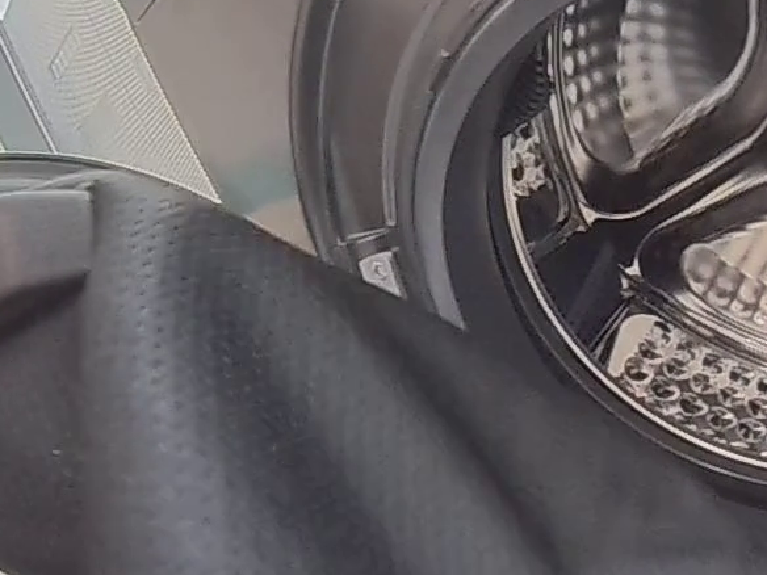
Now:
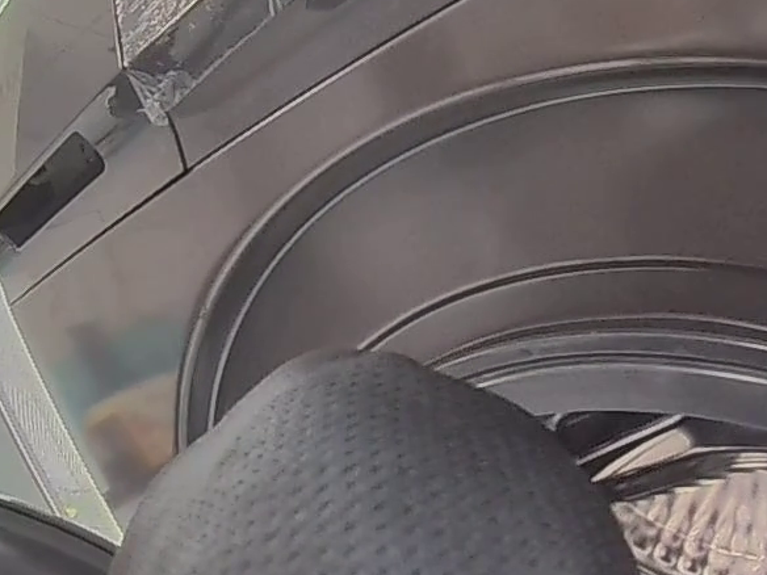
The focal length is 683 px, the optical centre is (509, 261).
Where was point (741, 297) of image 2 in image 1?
out of view
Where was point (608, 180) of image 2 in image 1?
out of view
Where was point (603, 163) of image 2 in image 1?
out of view
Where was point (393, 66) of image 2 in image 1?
out of view
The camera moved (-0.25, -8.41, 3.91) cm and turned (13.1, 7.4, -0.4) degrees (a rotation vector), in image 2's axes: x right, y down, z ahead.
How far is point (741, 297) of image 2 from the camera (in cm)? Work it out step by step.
Same point in image 1: out of view, so can't triangulate
Depth ≈ 16.2 cm
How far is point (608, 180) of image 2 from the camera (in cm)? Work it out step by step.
Same point in image 1: out of view, so can't triangulate
Depth ≈ 16.5 cm
